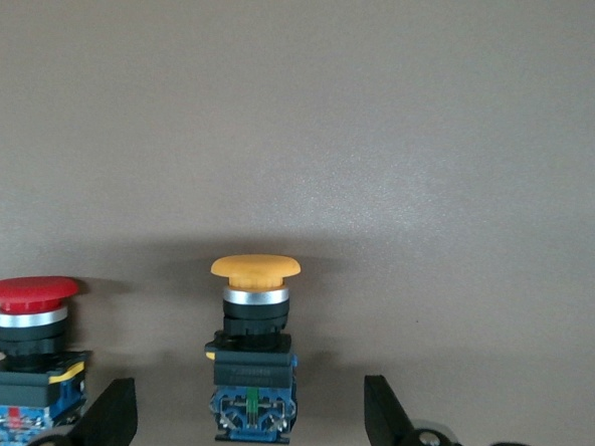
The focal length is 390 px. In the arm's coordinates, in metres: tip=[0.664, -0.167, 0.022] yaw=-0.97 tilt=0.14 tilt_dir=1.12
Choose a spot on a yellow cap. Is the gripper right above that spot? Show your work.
Yellow cap: at (249, 271)
Spot straight below the gripper: (250, 383)
Gap right in the picture ≈ 0.001 m
Gap up in the picture ≈ 0.047 m
Picture right, in the arm's axes = (cos(yaw), sin(yaw)) = (cos(-0.97), sin(-0.97)) = (0.565, -0.825)
Picture up, in the arm's axes = (-sin(yaw), cos(yaw)) = (0.825, 0.565)
Move = gap right × picture right + gap up × picture up = 0.001 × (0.565, -0.825) + 0.047 × (0.825, 0.565) = (0.039, 0.026) m
Target = tip + move = (0.664, -0.167) + (0.039, 0.026) = (0.703, -0.141) m
Length of the move = √(0.039² + 0.026²) = 0.047 m
Lined up (within 0.02 m)? 0.047 ≥ 0.02, so no
